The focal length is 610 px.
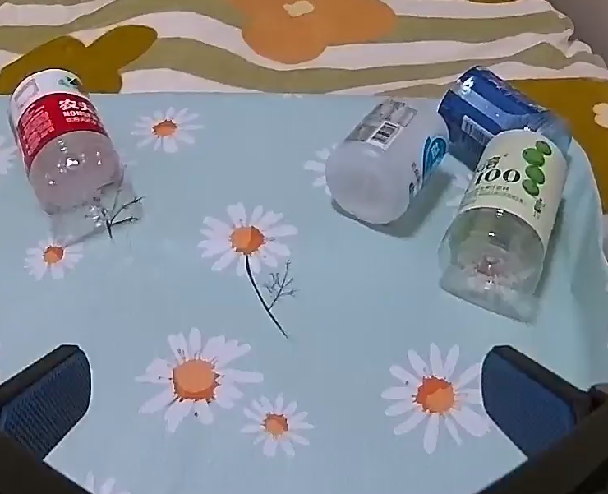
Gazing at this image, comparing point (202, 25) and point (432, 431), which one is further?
point (202, 25)

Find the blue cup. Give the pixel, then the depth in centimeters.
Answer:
(498, 112), 40.0 centimeters

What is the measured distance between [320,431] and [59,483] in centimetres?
25.8

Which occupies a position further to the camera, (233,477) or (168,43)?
(168,43)

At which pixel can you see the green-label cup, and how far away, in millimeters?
(506, 213), 334 millimeters

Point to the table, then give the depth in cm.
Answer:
(352, 326), 35.3 cm

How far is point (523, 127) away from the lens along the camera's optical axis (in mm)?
386

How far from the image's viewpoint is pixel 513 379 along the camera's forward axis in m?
0.12

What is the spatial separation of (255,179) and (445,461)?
22.8 cm

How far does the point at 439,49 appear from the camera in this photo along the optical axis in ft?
2.73

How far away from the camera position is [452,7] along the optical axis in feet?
2.99

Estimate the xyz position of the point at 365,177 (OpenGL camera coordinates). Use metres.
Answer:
(0.038, 0.043, -0.376)

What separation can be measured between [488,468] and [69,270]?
0.27 metres

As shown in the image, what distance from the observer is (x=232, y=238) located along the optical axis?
38.9cm

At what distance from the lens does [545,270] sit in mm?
381

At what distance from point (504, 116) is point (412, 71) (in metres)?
0.42

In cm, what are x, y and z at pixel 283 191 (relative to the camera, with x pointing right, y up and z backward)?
(-1.4, 3.8, -41.8)

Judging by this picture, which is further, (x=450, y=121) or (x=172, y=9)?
(x=172, y=9)

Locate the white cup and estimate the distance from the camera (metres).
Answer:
[385,160], 0.365 metres

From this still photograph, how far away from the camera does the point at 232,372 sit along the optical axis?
0.33 metres

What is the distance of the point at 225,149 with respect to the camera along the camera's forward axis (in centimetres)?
44.2
